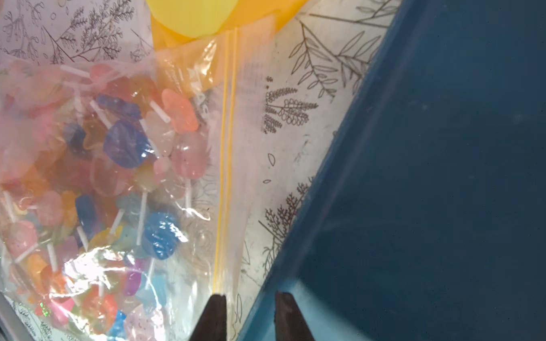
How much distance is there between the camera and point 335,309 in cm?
11.6

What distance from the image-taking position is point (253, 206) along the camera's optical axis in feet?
0.419

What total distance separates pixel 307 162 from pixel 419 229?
1.79 inches

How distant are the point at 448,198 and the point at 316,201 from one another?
0.144ft

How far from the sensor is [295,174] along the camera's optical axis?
0.118 meters

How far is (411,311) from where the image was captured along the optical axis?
10.5cm

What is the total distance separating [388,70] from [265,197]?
6.8cm

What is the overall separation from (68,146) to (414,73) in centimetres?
16.8

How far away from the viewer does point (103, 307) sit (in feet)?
0.486

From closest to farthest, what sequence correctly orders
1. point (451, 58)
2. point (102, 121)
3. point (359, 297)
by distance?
1. point (451, 58)
2. point (359, 297)
3. point (102, 121)

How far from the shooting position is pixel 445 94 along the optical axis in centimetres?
9.2

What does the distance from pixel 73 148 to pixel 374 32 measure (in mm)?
156

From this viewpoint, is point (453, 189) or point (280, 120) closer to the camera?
point (453, 189)

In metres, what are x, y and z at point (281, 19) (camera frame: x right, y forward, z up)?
(0.003, 0.096, 0.051)

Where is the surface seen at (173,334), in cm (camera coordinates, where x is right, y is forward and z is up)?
(-5.3, 14.3, -8.1)

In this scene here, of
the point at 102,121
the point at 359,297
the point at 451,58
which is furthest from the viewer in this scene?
the point at 102,121

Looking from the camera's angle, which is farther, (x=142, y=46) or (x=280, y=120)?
(x=142, y=46)

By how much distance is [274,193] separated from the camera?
4.84 inches

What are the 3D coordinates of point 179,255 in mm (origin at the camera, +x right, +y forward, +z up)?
(-48, 135, -40)

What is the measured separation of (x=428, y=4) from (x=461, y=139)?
1.66 inches

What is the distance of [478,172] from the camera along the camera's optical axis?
0.302 ft

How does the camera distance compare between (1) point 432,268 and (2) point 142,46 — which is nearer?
(1) point 432,268

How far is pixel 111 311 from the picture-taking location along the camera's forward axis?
14.7 centimetres
